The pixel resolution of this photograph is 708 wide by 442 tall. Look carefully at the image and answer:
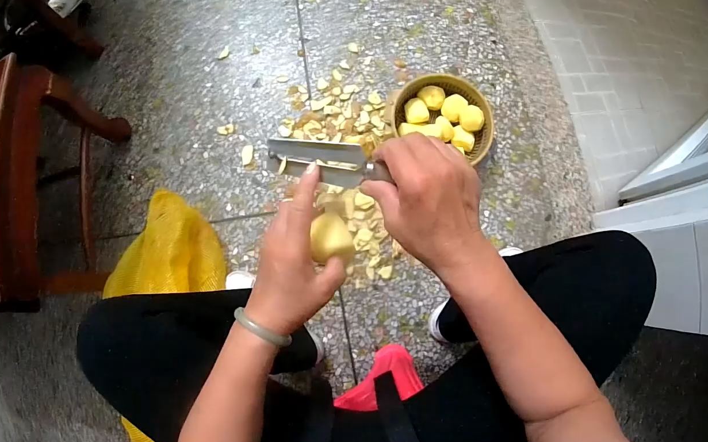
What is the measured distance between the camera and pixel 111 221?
724mm

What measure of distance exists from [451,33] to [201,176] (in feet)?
2.243

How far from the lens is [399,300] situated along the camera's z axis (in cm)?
69.7

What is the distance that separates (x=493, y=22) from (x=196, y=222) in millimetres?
871

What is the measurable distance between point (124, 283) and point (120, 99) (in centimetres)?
51.1

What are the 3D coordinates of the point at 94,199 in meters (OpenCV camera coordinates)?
(-0.669, -0.040, 0.730)

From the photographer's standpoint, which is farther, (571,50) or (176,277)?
(571,50)

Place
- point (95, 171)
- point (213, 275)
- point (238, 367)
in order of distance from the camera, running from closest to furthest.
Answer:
point (238, 367) → point (213, 275) → point (95, 171)

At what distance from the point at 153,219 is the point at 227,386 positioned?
467 mm

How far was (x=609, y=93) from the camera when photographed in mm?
775

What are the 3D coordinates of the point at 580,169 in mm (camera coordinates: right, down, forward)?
(554, -113, 725)

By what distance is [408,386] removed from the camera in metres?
0.558

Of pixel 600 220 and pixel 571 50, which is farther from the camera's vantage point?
pixel 571 50

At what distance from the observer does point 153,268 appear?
0.583m

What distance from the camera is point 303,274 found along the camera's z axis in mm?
303

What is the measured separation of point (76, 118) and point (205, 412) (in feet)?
2.284

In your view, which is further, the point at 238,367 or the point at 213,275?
the point at 213,275

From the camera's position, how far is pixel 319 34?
2.492 ft

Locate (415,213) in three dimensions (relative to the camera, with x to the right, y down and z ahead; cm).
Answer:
(4.6, -0.5, 26.0)

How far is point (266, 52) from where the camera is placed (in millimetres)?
756

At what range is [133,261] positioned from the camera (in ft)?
1.989

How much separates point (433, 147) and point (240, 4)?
2.625ft

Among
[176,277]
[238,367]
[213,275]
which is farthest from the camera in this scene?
[213,275]
